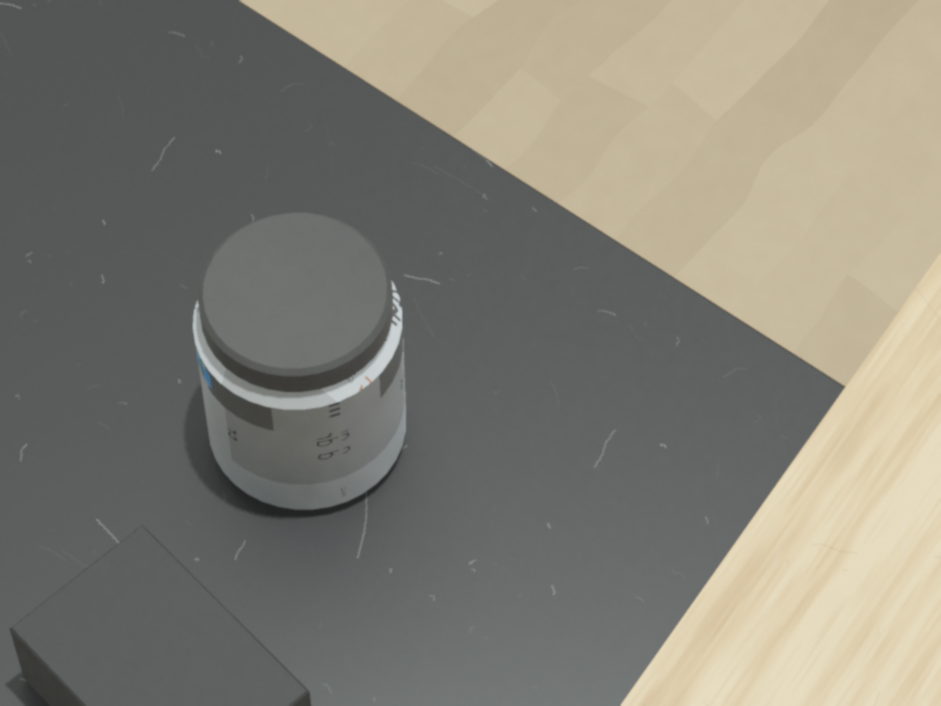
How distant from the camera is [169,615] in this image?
3.526ft

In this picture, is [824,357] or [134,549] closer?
[134,549]

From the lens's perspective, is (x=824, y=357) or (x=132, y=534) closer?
(x=132, y=534)

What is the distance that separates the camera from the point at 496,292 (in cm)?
119.8

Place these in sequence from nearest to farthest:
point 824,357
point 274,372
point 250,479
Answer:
point 274,372, point 250,479, point 824,357

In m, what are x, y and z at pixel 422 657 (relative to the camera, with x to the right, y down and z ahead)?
(-0.018, 0.113, 1.112)

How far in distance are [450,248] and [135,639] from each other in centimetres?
23.0

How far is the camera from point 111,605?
107.7cm

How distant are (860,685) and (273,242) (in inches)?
10.66

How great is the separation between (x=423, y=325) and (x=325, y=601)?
128mm

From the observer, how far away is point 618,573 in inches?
44.52

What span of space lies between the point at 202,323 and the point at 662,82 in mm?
1167

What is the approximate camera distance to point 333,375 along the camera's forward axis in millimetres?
1067

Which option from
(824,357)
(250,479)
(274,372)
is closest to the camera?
(274,372)

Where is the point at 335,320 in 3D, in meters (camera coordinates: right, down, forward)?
(-0.048, -0.012, 1.072)

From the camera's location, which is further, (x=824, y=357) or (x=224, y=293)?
(x=824, y=357)

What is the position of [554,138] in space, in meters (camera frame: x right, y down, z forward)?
(0.061, -0.156, 2.177)

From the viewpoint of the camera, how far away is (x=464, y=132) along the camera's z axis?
2180mm

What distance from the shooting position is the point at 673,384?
1175 mm

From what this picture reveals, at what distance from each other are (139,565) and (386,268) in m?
0.140

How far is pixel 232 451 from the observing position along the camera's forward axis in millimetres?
1121

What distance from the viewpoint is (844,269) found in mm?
2116

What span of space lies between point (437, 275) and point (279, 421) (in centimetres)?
14.3
